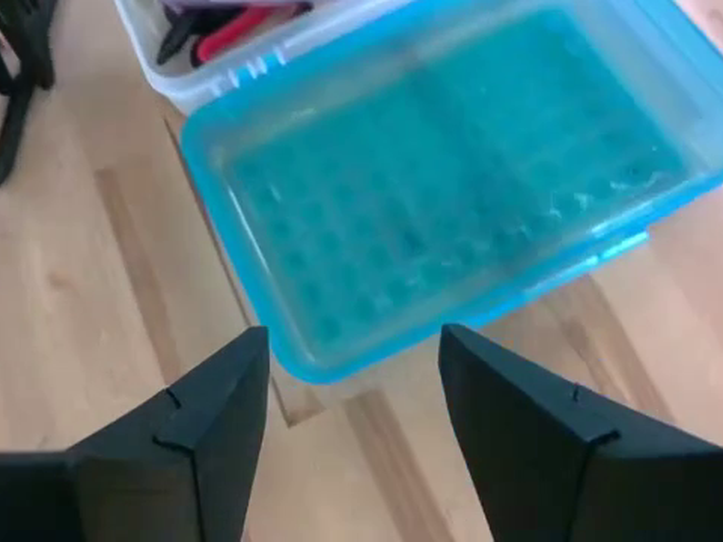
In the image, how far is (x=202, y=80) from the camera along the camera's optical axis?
0.20 m

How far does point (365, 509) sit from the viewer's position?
0.20 m

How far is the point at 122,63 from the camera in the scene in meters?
0.25

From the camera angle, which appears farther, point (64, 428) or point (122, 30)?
point (122, 30)

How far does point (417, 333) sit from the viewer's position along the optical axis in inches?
8.02

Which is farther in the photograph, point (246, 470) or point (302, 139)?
point (302, 139)

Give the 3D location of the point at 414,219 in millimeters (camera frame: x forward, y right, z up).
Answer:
(225, 24, 24)

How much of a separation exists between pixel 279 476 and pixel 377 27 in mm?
198

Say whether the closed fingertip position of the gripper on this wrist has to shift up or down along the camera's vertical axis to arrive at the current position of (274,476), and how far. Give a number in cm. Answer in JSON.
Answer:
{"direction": "down", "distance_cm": 6.7}

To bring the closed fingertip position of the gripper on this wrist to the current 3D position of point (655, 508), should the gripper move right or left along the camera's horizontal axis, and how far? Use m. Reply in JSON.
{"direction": "right", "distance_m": 0.029}

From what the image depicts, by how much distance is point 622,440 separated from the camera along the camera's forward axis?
6.4 cm

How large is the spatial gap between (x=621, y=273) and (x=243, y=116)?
18.1 cm

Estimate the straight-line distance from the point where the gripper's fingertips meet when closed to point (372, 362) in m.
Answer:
0.09

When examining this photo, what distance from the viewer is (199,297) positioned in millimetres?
219

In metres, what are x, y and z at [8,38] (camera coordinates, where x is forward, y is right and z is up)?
(0.223, -0.172, 0.114)

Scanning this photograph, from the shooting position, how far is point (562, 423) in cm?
6.8

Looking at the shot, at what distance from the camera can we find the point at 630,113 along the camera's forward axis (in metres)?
0.24

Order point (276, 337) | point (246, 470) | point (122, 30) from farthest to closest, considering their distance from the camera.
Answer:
1. point (122, 30)
2. point (276, 337)
3. point (246, 470)

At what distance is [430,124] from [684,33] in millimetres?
108

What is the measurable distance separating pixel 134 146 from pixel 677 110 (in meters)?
0.26

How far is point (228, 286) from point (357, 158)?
0.279 ft

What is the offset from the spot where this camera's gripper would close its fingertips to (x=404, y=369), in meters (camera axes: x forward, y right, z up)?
(0.101, 0.017, -0.024)

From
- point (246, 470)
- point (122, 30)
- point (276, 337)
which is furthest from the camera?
point (122, 30)

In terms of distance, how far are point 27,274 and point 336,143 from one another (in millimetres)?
161

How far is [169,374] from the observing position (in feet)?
0.69

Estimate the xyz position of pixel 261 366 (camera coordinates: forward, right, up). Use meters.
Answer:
(0.089, -0.018, -0.017)
